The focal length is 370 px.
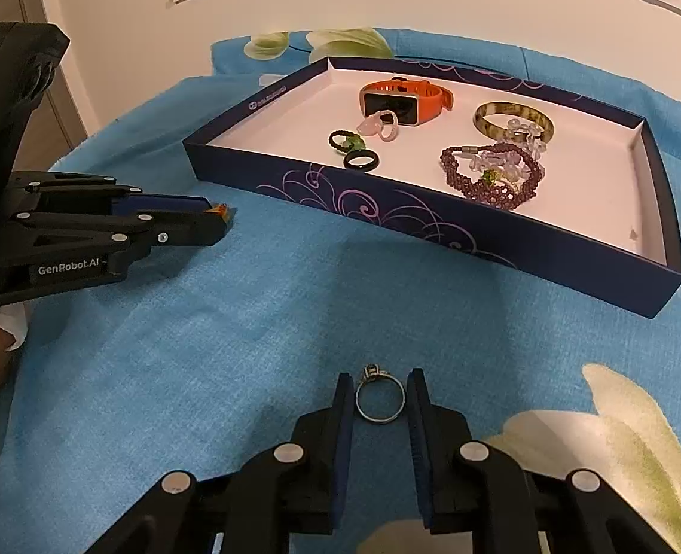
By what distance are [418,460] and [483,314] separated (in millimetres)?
77

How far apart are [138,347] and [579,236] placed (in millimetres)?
199

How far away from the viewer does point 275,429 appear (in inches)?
4.78

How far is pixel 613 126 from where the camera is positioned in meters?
0.212

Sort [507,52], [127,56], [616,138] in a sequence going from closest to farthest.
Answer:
1. [616,138]
2. [507,52]
3. [127,56]

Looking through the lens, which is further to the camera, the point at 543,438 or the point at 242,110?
the point at 242,110

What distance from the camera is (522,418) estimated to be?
0.108m

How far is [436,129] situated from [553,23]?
0.612 ft

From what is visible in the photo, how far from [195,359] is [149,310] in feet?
0.149

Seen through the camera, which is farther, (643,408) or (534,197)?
(534,197)

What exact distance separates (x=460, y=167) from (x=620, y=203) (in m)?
0.105

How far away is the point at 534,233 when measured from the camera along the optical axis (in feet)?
0.436

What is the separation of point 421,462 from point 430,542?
0.038 m

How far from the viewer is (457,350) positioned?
0.131 meters

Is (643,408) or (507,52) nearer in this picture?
(643,408)

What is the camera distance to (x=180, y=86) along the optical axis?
44.2cm

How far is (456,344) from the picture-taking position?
0.436 feet

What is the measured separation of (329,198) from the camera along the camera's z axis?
187 millimetres

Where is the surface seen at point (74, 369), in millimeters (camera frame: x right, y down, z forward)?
(-140, 45, 149)

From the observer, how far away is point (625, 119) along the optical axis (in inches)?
7.97

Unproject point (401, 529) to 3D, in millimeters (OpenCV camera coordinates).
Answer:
(17, 78, 92)

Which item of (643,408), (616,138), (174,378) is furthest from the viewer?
(616,138)

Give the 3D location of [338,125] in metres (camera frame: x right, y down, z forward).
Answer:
(-0.004, -0.115, 0.263)
